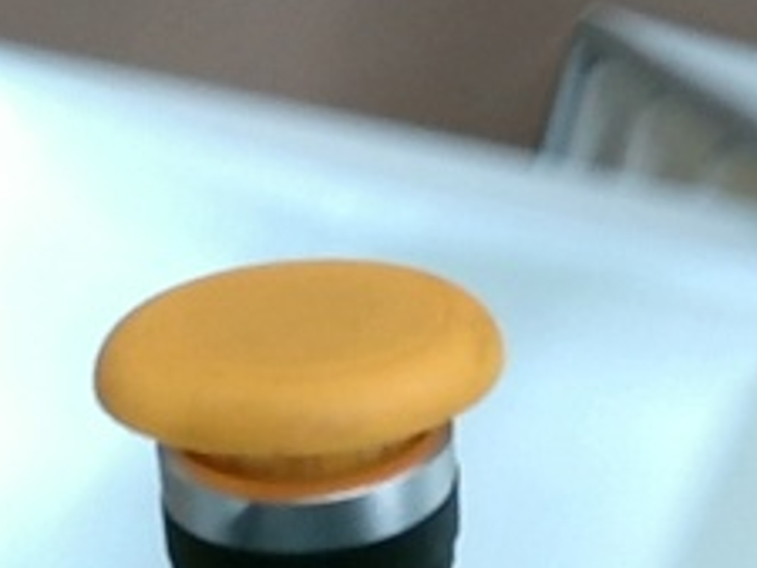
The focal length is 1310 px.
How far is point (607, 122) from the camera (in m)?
0.425
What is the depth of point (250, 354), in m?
0.121
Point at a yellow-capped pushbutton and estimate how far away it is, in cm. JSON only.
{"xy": [294, 378], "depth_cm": 11.8}
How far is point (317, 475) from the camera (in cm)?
11.9
